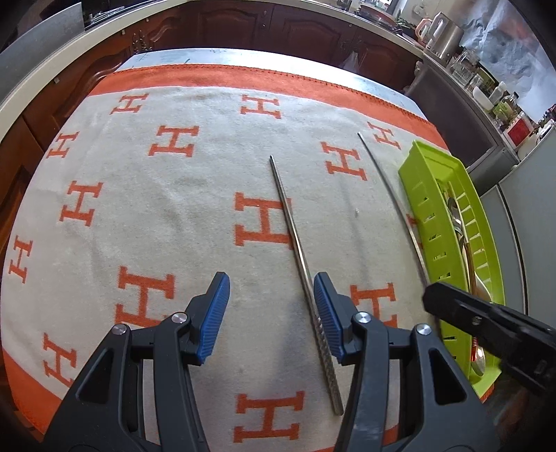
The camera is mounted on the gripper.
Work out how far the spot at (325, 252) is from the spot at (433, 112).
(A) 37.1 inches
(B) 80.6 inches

A

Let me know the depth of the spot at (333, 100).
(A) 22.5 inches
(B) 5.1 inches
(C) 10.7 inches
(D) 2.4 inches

C

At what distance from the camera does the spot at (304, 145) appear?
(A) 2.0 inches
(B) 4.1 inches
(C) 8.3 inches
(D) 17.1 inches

C

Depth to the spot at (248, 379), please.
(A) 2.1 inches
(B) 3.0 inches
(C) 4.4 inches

C

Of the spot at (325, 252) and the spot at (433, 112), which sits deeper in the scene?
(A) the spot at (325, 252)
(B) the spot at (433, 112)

B

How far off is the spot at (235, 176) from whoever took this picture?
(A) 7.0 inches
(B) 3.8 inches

A

